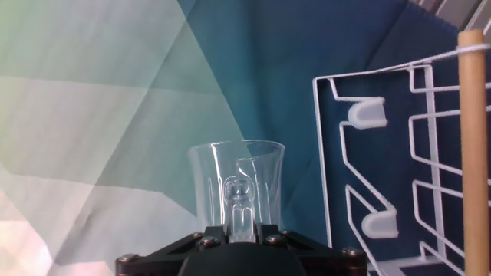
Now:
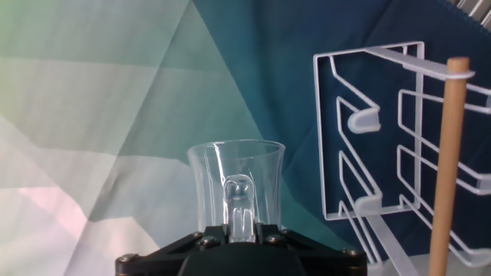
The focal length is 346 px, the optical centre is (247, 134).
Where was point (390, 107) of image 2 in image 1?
[401, 139]
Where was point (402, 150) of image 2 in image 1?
[418, 185]
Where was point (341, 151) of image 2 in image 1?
[347, 185]
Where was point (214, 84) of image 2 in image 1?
[206, 107]
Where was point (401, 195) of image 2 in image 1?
[422, 243]
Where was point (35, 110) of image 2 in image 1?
[14, 131]
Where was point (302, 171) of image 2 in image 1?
[304, 211]
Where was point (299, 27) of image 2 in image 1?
[297, 50]
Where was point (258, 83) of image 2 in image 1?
[254, 107]
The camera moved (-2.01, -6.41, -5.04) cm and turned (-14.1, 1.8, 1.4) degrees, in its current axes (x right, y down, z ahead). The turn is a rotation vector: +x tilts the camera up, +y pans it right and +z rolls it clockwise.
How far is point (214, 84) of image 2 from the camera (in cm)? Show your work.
In image 1: (206, 107)
Lens distortion: small
Without the rotation = (206, 107) rotated by (14.1, -1.8, -1.4) degrees = (191, 19)
Shift in y = 19 - 84 = -65 px
Pixels from centre = 19 - 134 = -115 px
Depth = (focal length × move down - pixels from centre × move ahead) / shift = (346 × (-6.41) - (-115) × (-5.04)) / (-65) = (-2217.86 - 579.6) / (-65) = -2797.46 / (-65) = 43.0 cm
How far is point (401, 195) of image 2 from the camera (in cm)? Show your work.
In image 1: (422, 243)
Lens distortion: small
Without the rotation = (422, 243) rotated by (14.1, -1.8, -1.4) degrees = (403, 150)
Shift in y = 150 - 195 = -45 px
Pixels from centre = 150 - 134 = 16 px
Depth = (focal length × move down - pixels from centre × move ahead) / shift = (346 × (-6.41) - 16 × (-5.04)) / (-45) = (-2217.86 - (-80.64)) / (-45) = -2137.22 / (-45) = 47.5 cm
